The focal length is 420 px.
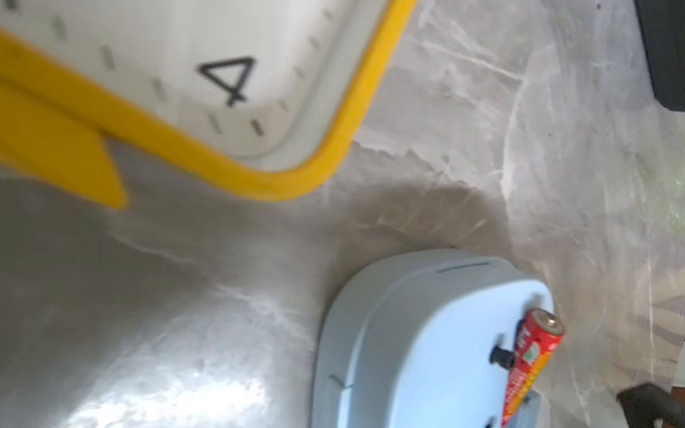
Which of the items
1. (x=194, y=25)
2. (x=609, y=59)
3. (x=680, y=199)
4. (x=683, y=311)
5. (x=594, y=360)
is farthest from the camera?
(x=683, y=311)

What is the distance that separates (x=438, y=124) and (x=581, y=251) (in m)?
0.16

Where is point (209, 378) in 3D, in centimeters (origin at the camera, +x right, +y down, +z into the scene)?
(-3.6, 4.3, 12.4)

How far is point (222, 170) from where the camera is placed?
0.240 feet

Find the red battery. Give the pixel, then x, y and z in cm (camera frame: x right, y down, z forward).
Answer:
(528, 365), at (6.8, 5.2, 14.1)

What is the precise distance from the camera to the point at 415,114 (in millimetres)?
149

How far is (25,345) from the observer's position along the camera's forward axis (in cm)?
10.1

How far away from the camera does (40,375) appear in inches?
4.05

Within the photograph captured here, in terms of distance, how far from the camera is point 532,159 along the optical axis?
0.641ft

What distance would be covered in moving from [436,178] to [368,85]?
8.2 centimetres

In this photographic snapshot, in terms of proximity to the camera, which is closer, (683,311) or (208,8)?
(208,8)

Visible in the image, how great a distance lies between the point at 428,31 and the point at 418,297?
0.09 meters

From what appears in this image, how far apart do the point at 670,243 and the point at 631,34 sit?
0.22m

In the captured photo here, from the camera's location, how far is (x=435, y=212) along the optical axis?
0.16m

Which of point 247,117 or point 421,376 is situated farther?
point 421,376

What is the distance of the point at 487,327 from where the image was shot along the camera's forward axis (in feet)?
0.43

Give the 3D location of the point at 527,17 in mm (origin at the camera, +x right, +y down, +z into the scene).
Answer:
(82, -81, 175)

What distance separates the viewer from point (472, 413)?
13.4 centimetres
